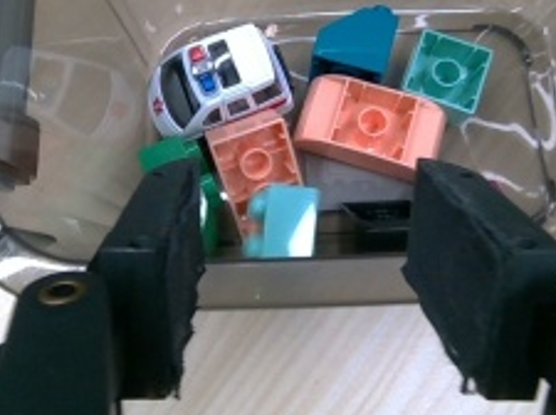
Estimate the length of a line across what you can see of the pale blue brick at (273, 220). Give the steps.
Physical size ≈ 2.8 cm
Edges: (249, 219), (316, 224)
Apparent size = √((316 - 249)² + (224 - 219)²) = 67 px
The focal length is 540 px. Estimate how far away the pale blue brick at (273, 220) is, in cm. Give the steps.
Distance = focal length × physical size / apparent size = 540 × 2.8 / 67 = 22.6 cm
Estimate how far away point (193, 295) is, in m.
0.100
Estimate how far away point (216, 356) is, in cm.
23.3
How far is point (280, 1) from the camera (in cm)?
27.8
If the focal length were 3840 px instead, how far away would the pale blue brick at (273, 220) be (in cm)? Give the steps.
Distance = focal length × physical size / apparent size = 3840 × 2.8 / 67 = 160.5 cm
